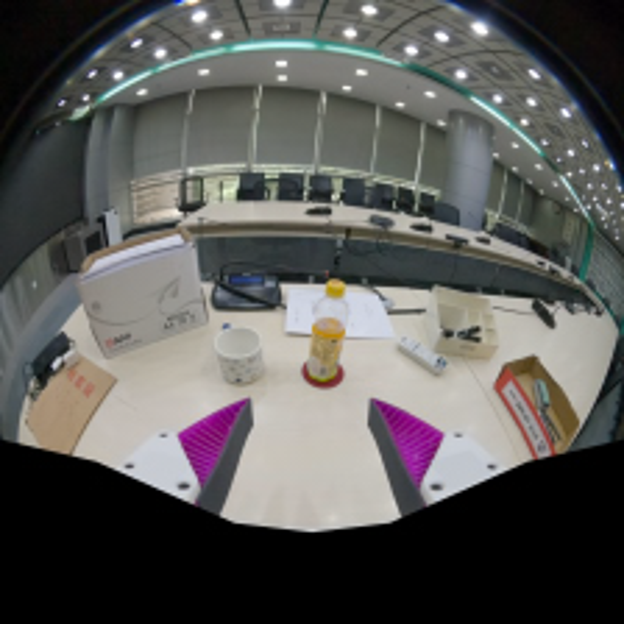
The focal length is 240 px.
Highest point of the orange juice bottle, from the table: 8.4 inches
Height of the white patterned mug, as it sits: 3.2 inches
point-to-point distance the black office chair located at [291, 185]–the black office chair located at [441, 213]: 106.4 inches
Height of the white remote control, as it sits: 1.0 inches
